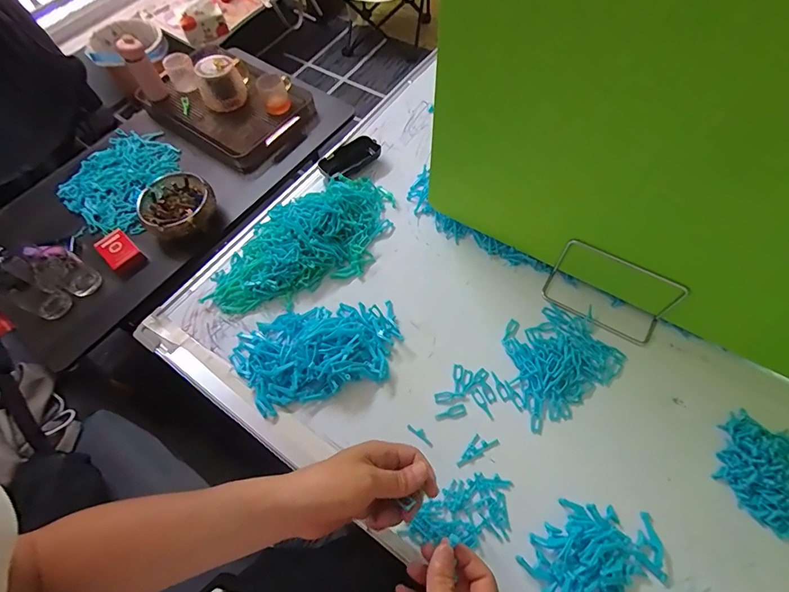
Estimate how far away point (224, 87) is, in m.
0.894
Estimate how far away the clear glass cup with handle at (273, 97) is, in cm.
91.8
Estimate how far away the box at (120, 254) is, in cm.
80.6
